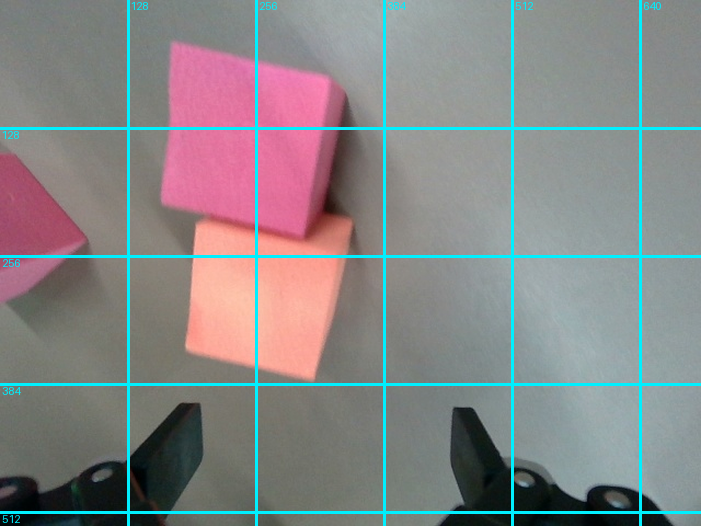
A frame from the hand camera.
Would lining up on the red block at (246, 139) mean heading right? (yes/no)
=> no
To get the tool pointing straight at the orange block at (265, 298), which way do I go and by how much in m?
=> 0.026 metres to the left, 0.048 metres up
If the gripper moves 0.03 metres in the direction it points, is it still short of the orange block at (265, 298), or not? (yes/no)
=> no
